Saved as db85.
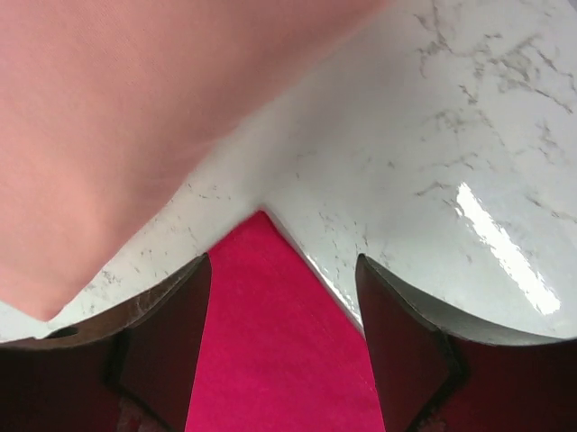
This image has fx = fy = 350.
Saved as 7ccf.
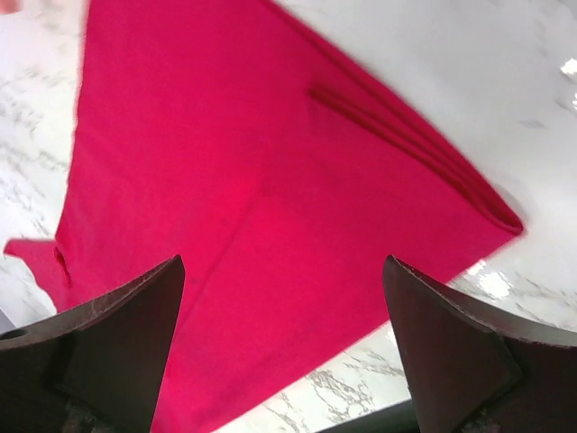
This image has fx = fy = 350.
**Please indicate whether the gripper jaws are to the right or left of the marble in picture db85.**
left

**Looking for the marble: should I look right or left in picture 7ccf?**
right

